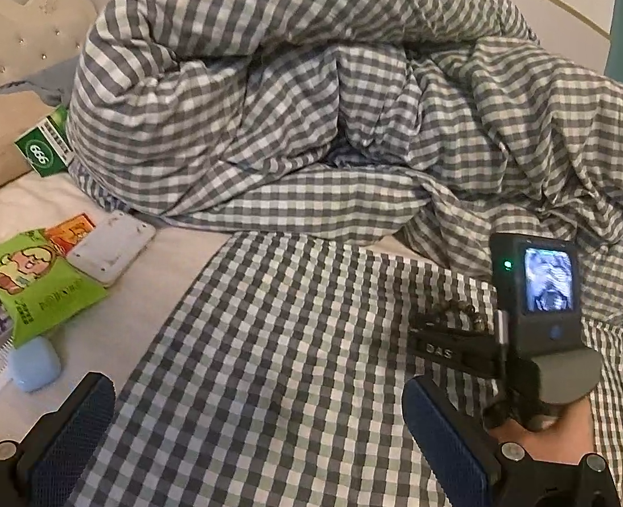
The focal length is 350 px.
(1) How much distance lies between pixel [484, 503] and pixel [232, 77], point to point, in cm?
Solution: It comes to 35.8 cm.
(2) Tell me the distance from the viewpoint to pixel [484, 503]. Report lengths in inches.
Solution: About 2.3 in.
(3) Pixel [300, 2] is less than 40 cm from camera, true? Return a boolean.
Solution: True
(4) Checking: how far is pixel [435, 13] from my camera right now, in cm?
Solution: The camera is 30.7 cm from pixel [435, 13].
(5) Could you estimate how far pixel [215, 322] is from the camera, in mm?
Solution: Depth: 303 mm.
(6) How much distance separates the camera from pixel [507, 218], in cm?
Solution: Close to 40.7 cm.
